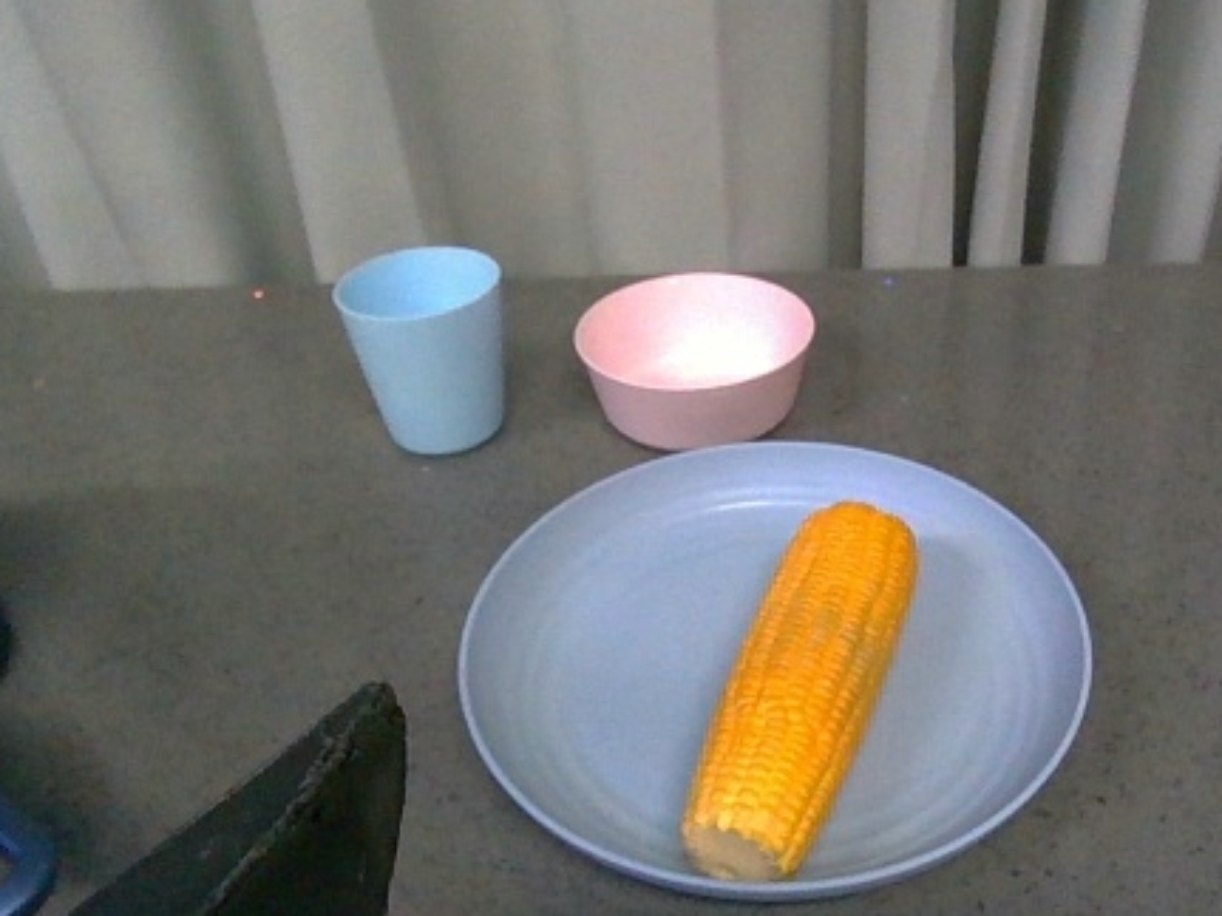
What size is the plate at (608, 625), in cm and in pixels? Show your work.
Actual size ≈ 21.4 cm
Edges: (460, 672), (1090, 672)
Size in the image = 1090 - 460 = 630 px
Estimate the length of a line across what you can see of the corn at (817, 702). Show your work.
Actual size ≈ 4.6 cm
Edges: (735, 669), (869, 723)
Size in the image = √((869 - 735)² + (723 - 669)²) = 144 px
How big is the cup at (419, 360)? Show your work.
Actual size ≈ 10.1 cm
Edges: (415, 248), (423, 452)
Size in the image = √((423 - 415)² + (452 - 248)²) = 204 px
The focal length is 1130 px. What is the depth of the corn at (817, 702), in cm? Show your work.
Distance from the camera = focal length · actual size / size in the image = 1130 · 4.6 / 144 = 36.1 cm
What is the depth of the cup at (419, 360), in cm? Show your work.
Distance from the camera = focal length · actual size / size in the image = 1130 · 10.1 / 204 = 55.9 cm
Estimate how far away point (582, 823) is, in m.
0.349
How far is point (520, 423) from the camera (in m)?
0.569
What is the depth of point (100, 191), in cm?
67.0
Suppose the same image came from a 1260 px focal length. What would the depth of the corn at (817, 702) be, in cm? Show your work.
Distance from the camera = focal length · actual size / size in the image = 1260 · 4.6 / 144 = 40.2 cm
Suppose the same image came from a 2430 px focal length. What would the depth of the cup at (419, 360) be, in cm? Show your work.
Distance from the camera = focal length · actual size / size in the image = 2430 · 10.1 / 204 = 120.3 cm
